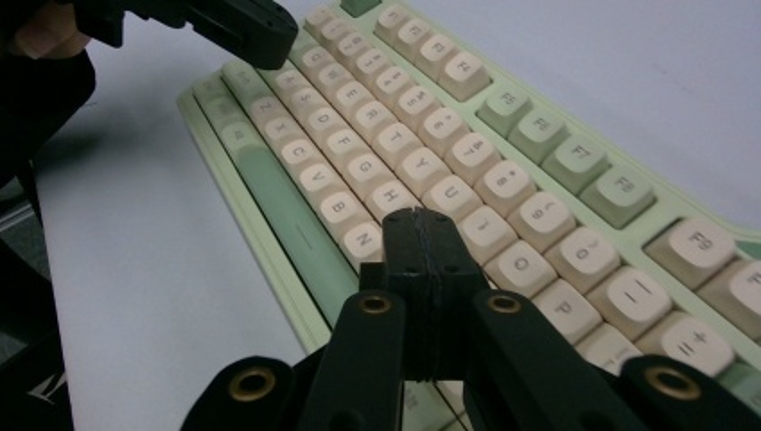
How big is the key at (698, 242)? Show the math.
Actual size ≈ 1.9 cm
Endpoints: (670, 270), (716, 225)
Size in the image = √((716 − 670)² + (270 − 225)²) = 64 px
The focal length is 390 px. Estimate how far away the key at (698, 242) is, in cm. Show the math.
Distance from the camera = focal length × actual size / size in the image = 390 × 1.9 / 64 = 11.6 cm
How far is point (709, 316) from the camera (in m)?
0.117
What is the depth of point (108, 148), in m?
0.243
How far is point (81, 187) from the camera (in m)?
0.228
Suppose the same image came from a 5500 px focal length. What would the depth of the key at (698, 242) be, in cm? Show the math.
Distance from the camera = focal length × actual size / size in the image = 5500 × 1.9 / 64 = 163.3 cm
